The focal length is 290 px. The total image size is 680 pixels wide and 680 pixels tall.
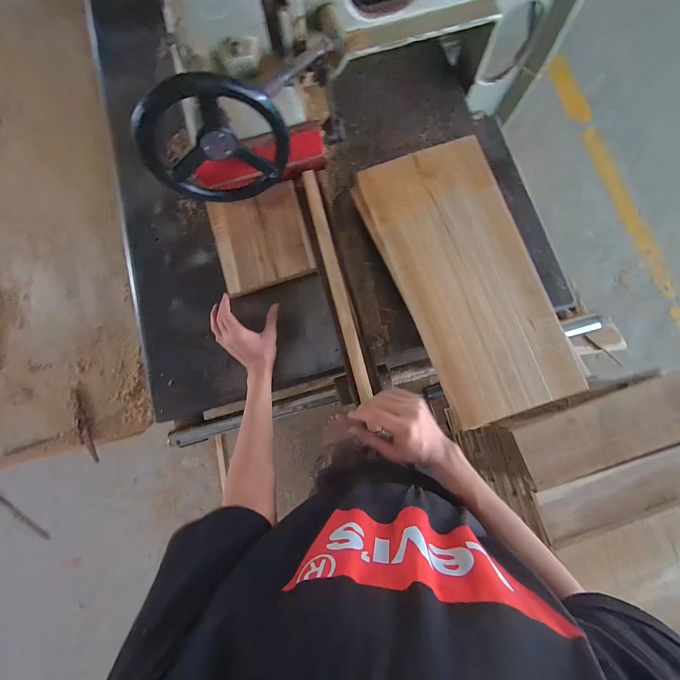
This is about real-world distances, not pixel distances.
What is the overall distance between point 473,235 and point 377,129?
0.349m

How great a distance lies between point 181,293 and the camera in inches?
24.47

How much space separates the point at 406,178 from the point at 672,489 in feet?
3.171

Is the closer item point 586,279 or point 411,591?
point 411,591

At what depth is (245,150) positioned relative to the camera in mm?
488

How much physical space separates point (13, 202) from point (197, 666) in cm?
103.9

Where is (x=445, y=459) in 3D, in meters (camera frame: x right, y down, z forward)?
(0.152, 0.172, 0.416)

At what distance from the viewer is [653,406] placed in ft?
2.430

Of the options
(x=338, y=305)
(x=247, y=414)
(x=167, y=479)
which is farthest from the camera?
(x=167, y=479)

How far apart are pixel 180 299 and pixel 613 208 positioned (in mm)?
1890

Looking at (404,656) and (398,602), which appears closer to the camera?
(404,656)

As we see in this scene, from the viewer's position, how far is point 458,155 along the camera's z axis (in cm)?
56.5

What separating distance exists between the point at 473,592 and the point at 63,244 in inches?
39.02

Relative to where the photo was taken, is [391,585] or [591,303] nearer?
[391,585]

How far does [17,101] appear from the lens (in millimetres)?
724

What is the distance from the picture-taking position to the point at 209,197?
0.511 meters

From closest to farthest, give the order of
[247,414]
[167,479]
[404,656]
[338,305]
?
[404,656], [247,414], [338,305], [167,479]

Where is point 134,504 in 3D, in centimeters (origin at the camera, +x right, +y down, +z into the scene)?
(-96.1, 76.9, 135.4)

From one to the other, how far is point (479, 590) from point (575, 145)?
202.5 centimetres

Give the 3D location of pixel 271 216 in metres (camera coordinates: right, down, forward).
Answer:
(-0.146, -0.264, 0.620)

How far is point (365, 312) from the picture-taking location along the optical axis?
59.1cm

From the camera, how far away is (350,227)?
24.91 inches

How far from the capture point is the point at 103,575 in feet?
4.369
